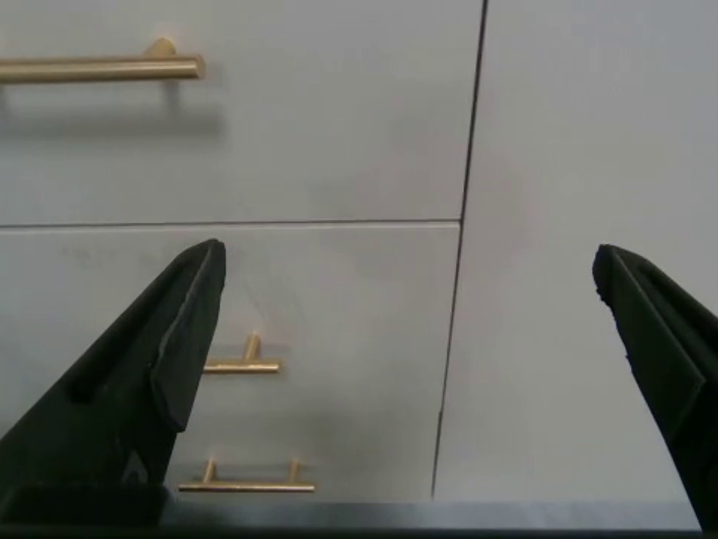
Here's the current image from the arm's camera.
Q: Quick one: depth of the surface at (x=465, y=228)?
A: about 30.2 cm
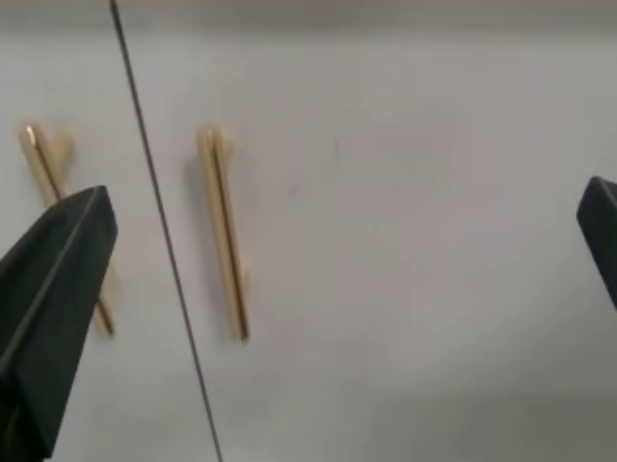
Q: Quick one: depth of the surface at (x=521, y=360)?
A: about 42.8 cm
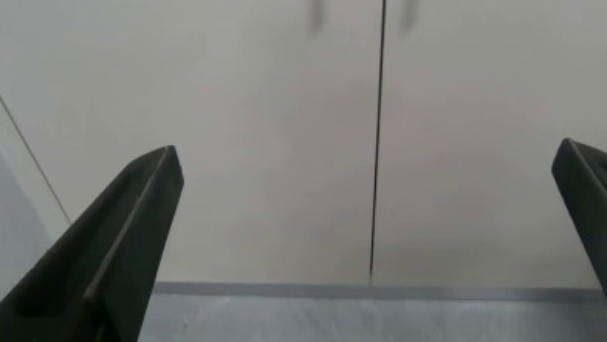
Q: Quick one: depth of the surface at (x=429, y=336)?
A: about 82.7 cm
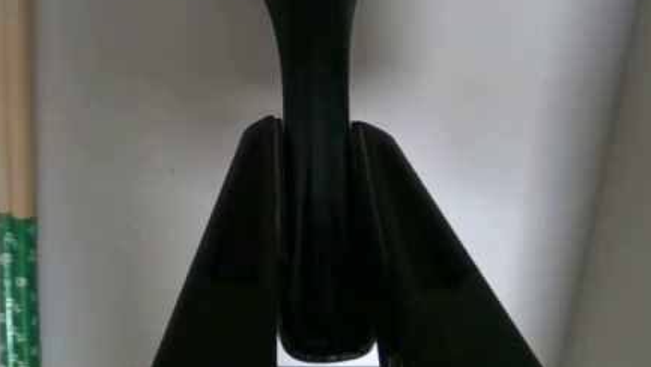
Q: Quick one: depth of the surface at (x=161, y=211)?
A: about 18.8 cm
